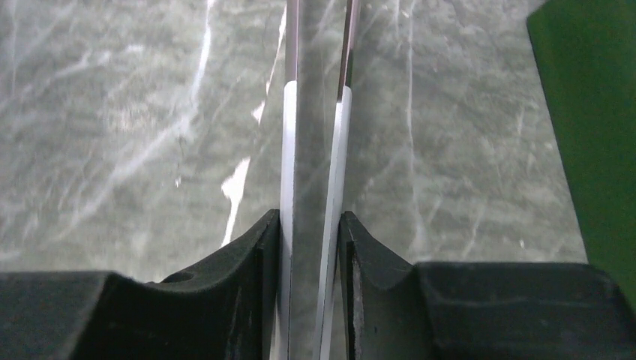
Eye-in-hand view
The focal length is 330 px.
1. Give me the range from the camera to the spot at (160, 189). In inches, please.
~5.9 inches.
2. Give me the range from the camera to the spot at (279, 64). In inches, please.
~6.6 inches.
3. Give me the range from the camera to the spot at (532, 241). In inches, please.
~6.7 inches.
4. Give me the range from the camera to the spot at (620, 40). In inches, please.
~5.5 inches.
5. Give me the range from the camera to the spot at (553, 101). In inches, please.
~7.0 inches.
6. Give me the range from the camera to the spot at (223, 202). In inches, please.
~6.0 inches.
